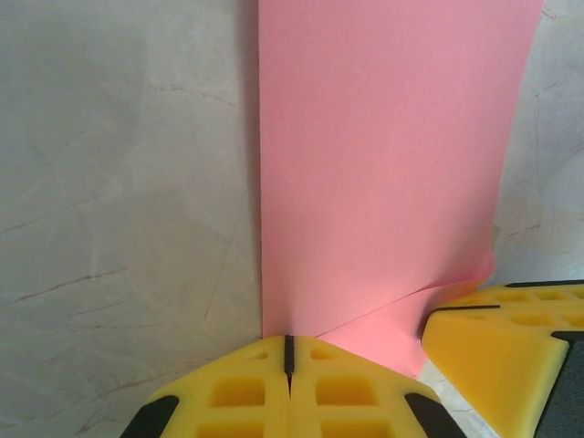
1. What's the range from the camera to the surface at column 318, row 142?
About 8.0 centimetres.
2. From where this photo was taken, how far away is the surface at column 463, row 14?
Somewhere near 9.2 centimetres.
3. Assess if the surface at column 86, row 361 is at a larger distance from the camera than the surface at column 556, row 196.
No
